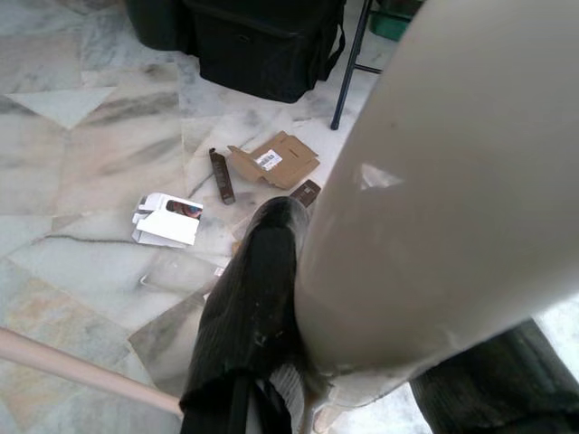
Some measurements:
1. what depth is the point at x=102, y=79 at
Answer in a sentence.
The image puts the point at x=102, y=79 at a depth of 1097 millimeters.
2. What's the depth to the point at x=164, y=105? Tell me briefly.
The depth of the point at x=164, y=105 is 1057 millimeters.
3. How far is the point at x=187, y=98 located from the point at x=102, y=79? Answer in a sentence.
Going straight from the point at x=187, y=98 to the point at x=102, y=79 covers 267 millimeters.
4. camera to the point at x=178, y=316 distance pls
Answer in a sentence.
In this image, the depth of the point at x=178, y=316 is roughly 745 millimeters.
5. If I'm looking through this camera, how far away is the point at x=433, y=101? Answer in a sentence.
The estimated depth of the point at x=433, y=101 from the camera is 56 millimeters.
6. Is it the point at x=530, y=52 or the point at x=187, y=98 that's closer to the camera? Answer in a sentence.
Looking at the point at x=530, y=52 and the point at x=187, y=98, what sits nearer the lens is the point at x=530, y=52.
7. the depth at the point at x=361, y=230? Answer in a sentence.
Along the camera's viewing axis, the point at x=361, y=230 is 66 millimeters out.
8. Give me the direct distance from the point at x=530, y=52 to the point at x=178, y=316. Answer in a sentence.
The straight-line distance between the point at x=530, y=52 and the point at x=178, y=316 is 778 millimeters.
